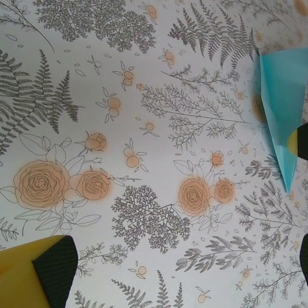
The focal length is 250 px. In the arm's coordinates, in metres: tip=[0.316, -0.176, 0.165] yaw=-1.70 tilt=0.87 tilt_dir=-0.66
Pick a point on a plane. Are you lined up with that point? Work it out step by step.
Plane: at (283, 109)
Going straight down, the gripper lands at: (99, 233)
Offset right in the picture ≈ 0.232 m
Offset up in the picture ≈ 0.158 m
Picture right, in the arm's axes = (cos(yaw), sin(yaw)) = (cos(-1.70), sin(-1.70)) = (-0.129, -0.992)
Picture up, in the arm's axes = (-sin(yaw), cos(yaw)) = (0.992, -0.129)
Move = offset right · picture right + offset up · picture up = 0.232 · (-0.129, -0.992) + 0.158 · (0.992, -0.129) = (0.127, -0.251) m
Target = tip + move = (0.316, -0.176) + (0.127, -0.251) = (0.443, -0.427) m
Distance to move = √(0.127² + (-0.251)²) = 0.281 m
Lined up (within 0.02 m)? 0.281 ≥ 0.02, so no
